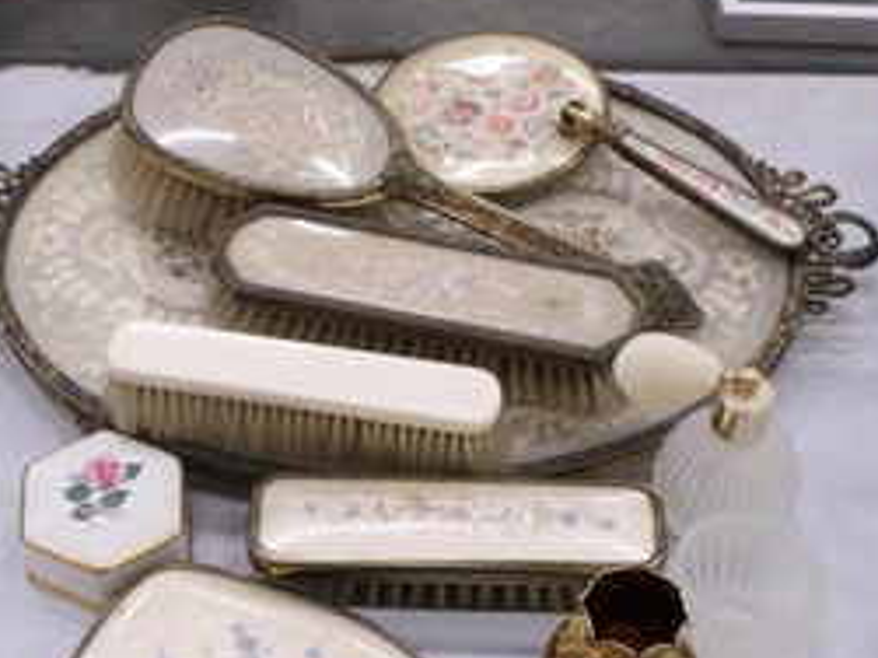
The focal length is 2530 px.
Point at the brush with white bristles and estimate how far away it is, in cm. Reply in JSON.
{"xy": [425, 302], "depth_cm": 91.1}
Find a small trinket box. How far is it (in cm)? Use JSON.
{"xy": [103, 516], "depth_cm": 90.0}
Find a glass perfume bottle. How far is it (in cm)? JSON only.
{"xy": [729, 456], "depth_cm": 89.5}
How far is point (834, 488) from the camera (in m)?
0.959
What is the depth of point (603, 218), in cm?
99.5
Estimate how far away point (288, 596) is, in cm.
88.5
